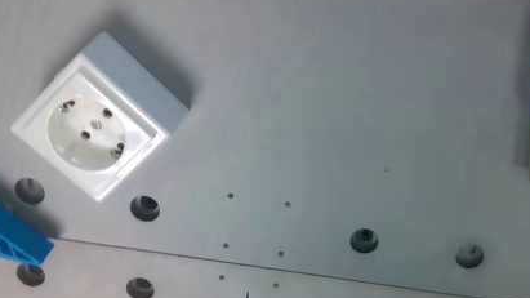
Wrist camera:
### Let's figure out how wide the white socket is. Report lengths in millimeters. Format: JSON
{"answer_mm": 74}

